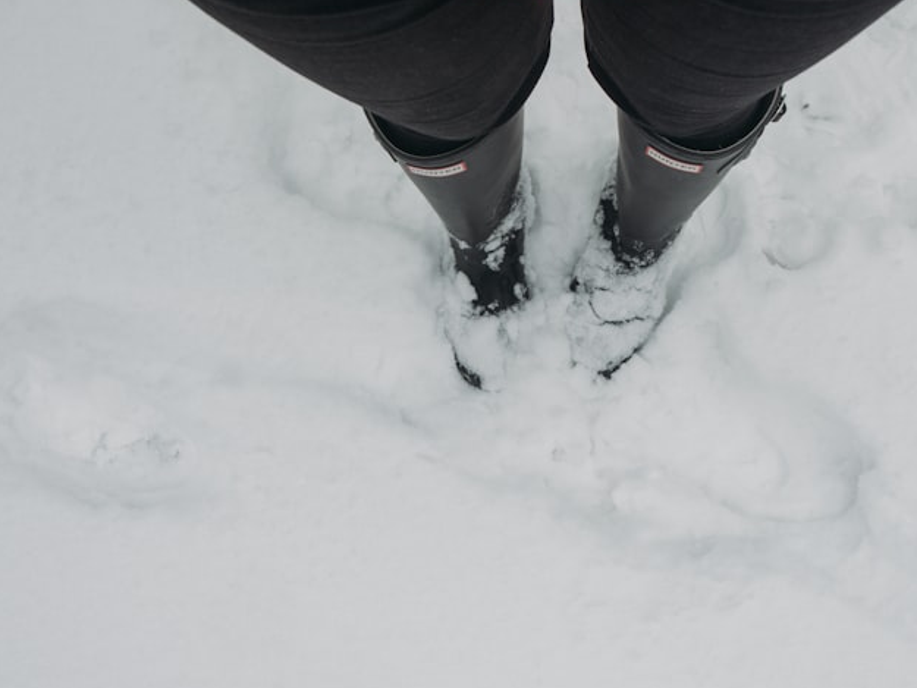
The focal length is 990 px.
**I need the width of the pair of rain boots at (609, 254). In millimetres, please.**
299

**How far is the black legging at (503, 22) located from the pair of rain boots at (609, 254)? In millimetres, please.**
409

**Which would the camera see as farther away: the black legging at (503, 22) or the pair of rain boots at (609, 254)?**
pair of rain boots

